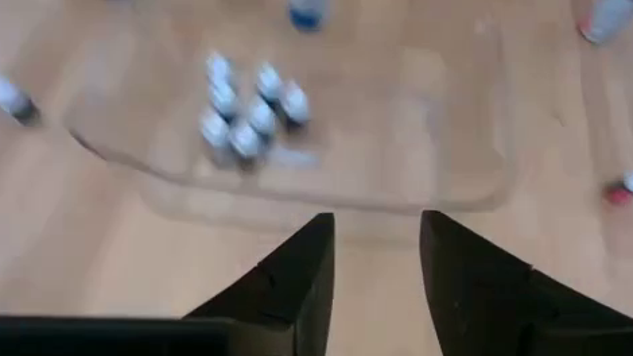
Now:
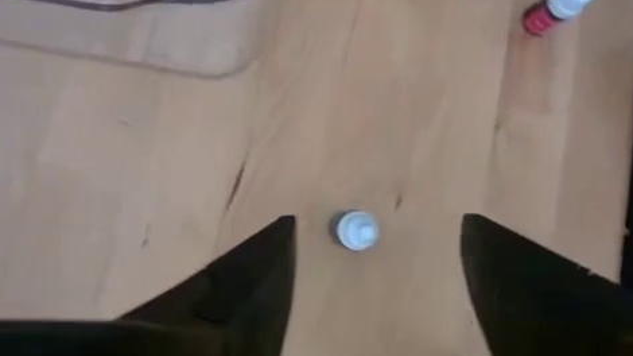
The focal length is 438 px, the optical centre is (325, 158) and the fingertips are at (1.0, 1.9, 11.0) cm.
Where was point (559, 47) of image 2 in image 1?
out of view
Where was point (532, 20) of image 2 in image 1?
[615, 197]
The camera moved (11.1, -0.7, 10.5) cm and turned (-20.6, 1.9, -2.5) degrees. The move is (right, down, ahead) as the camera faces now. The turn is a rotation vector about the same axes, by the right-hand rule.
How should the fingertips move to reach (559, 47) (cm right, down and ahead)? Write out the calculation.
Match in image 1: out of view, so can't triangulate
Depth by eye ≈ 26.9 cm
Right of the camera ≈ 14.5 cm
Down from the camera ≈ -6.9 cm
From the fingertips = (right, down, depth) − fingertips = (14.5, -6.9, 26.9) − (1.0, 1.9, 11.0) = (13.5, -8.8, 15.9) cm
Between the fingers? no
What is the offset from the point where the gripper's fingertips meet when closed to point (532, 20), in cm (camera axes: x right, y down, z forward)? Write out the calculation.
Match in image 1: (615, 197)
Lens distortion: small
Without the rotation = (615, 197) rotated by (20.6, -1.9, 2.5) degrees = (604, 50)
Parallax in x = 604 − 532 = 72 px
Pixels from centre = 604 − 325 = 279 px
Depth = (focal length × move right − pixels from centre × move ahead) / parallax = (438 × 11.1 − 279 × 10.5) / 72 = (4861.8 − 2929.5) / 72 = 1932.3 / 72 = 26.8 cm
Right of the camera = (x − centre x) × depth / focal length = (532 − 325) × 26.8 / 438 = 12.7 cm
Down from the camera = (y − centre y) × depth / focal length = (20 − 158) × 26.8 / 438 = -8.4 cm
From the fingertips = (right, down, depth) − fingertips = (12.7, -8.4, 26.8) − (1.0, 1.9, 11.0) = (11.7, -10.3, 15.8) cm
Between the fingers? no
